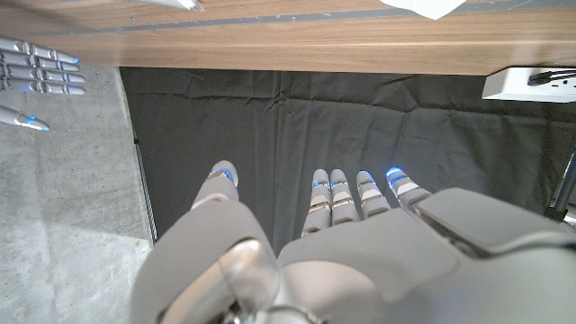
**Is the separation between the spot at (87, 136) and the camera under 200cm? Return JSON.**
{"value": true}

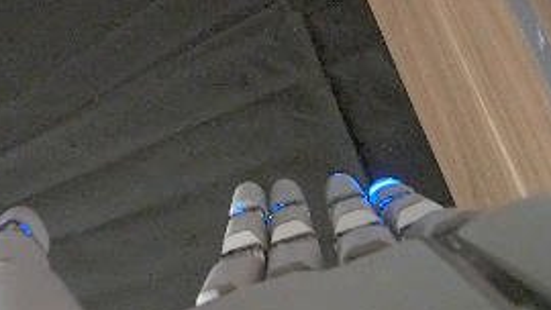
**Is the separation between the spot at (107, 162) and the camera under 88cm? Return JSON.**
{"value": true}

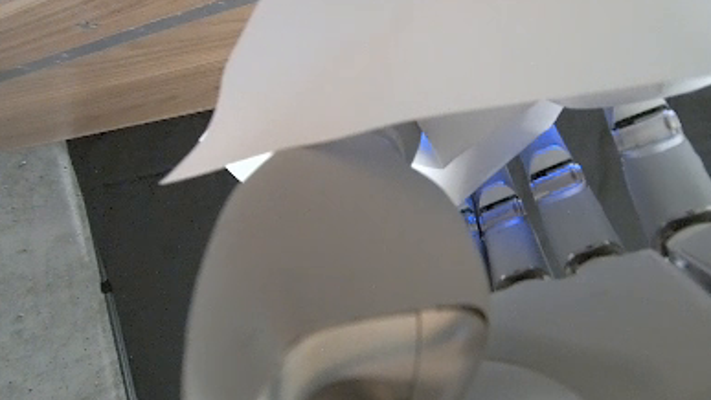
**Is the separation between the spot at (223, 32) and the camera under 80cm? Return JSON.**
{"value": true}

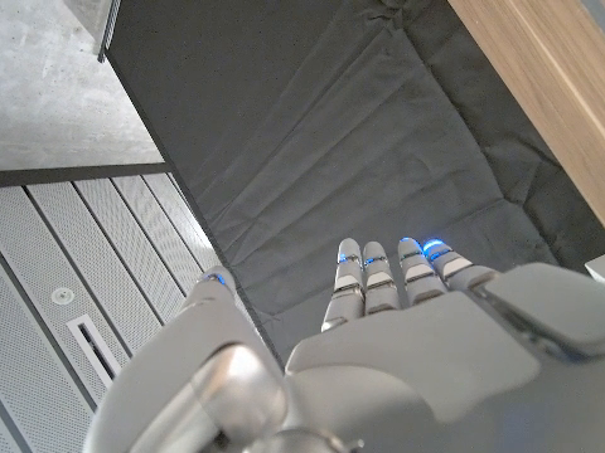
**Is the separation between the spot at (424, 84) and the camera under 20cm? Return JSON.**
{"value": false}

